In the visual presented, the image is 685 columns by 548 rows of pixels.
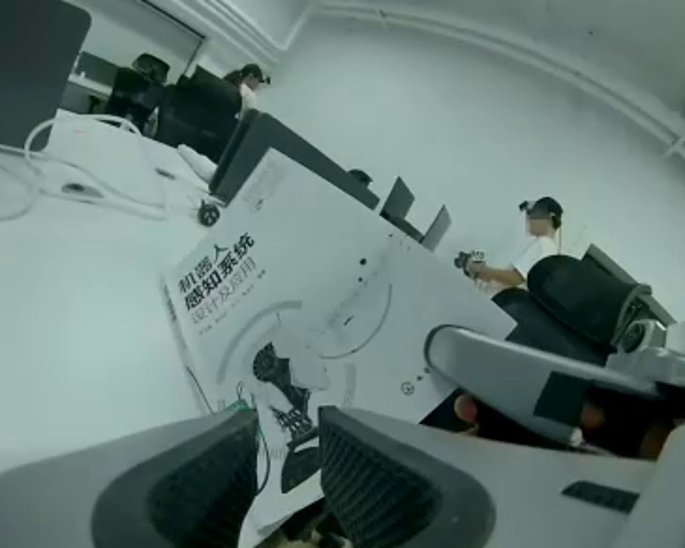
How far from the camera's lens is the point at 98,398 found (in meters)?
0.132

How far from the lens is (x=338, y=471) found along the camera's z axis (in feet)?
0.292

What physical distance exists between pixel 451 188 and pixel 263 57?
280.8 cm

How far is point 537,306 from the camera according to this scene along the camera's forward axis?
2.226ft

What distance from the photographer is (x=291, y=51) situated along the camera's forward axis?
314.3 centimetres

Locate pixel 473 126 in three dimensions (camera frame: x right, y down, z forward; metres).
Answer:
(1.226, -1.311, 2.365)

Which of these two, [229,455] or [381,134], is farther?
[381,134]

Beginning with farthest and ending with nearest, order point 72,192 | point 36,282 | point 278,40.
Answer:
point 278,40
point 72,192
point 36,282

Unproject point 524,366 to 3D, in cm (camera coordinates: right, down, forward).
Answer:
(7.2, 3.6, 10.3)

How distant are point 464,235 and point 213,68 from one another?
352.0 centimetres

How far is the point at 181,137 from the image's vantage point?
1187 millimetres

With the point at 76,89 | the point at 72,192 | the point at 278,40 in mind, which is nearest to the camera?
the point at 72,192

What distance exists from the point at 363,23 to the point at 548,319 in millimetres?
3759

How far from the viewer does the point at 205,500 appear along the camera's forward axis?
69 mm

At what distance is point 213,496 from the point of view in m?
0.073

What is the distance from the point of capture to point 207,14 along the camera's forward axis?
215.9 centimetres

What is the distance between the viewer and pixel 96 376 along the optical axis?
142 millimetres

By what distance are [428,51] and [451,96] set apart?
61.5 cm

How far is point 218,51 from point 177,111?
8.847 feet

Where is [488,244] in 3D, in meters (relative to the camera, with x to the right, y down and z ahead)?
(1.235, -0.239, 2.326)

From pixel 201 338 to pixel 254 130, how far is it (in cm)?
54.6

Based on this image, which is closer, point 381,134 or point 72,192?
point 72,192

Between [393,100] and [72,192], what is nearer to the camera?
[72,192]
